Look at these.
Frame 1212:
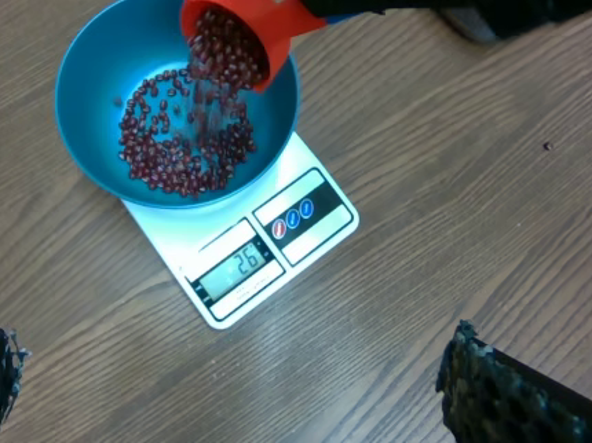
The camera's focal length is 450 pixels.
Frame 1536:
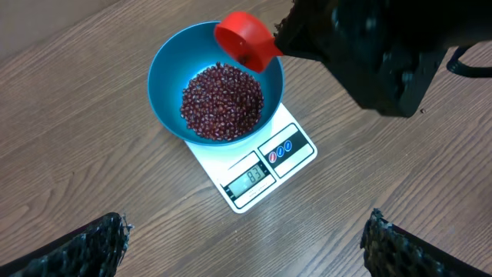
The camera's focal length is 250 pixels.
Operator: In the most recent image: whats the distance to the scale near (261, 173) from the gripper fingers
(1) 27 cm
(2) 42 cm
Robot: (1)
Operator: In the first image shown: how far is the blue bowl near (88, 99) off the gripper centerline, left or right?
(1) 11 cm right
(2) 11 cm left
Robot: (2)
